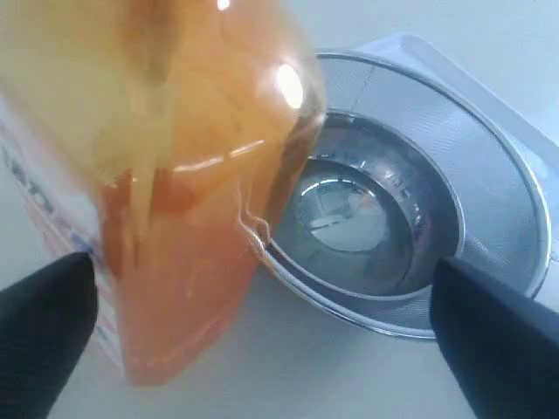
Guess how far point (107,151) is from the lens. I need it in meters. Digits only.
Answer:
0.090
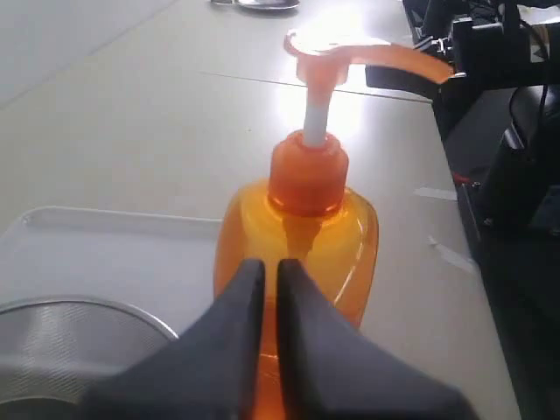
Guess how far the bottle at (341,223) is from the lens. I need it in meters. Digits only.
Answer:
0.195
